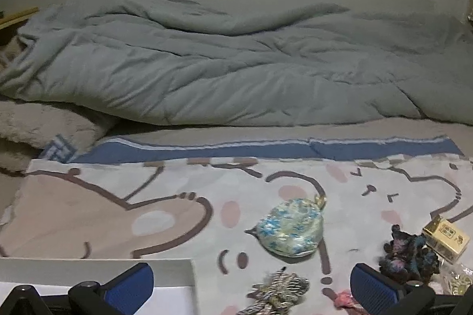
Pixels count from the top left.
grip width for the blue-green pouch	9.0 centimetres.
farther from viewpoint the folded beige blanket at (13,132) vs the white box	The folded beige blanket.
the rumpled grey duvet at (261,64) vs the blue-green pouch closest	The blue-green pouch.
